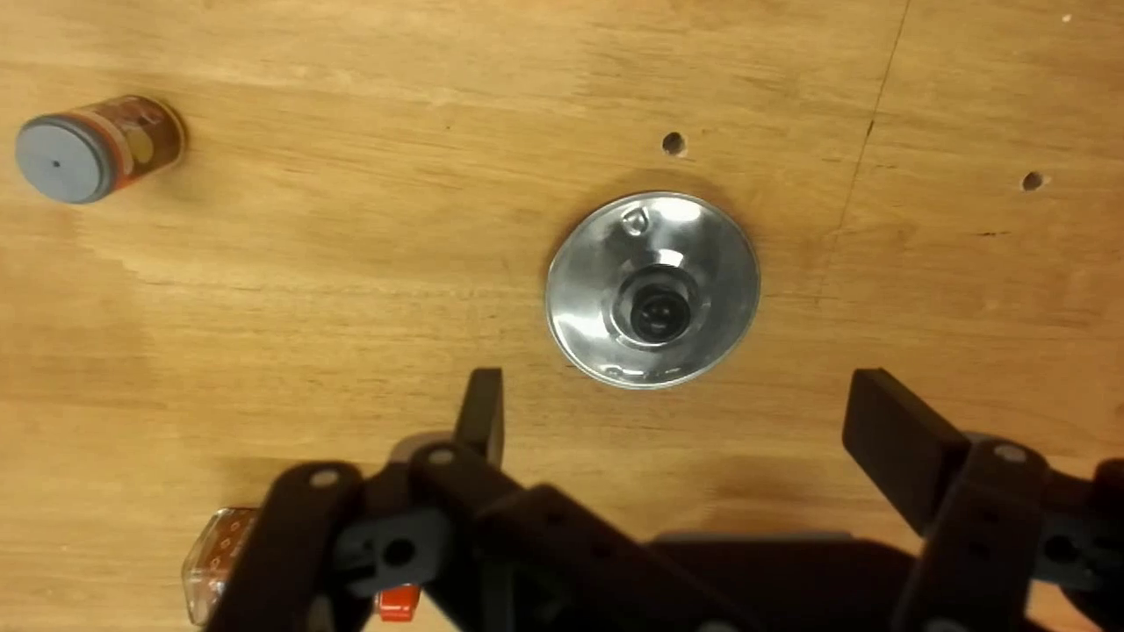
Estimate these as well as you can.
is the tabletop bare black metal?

No, the tabletop is light-coloured wood.

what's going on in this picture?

A dark two-fingered gripper is over a wooden surface with a shiny round metal piece, a grey-capped container and a partly hidden clear container with red on it.

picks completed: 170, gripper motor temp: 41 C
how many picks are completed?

170 picks

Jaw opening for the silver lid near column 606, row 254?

The real width of the silver lid near column 606, row 254 is roughly 9.4cm.

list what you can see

shiny metal dish-like piece, grey-capped container, partly hidden clear container, gripper fingers, wooden surface

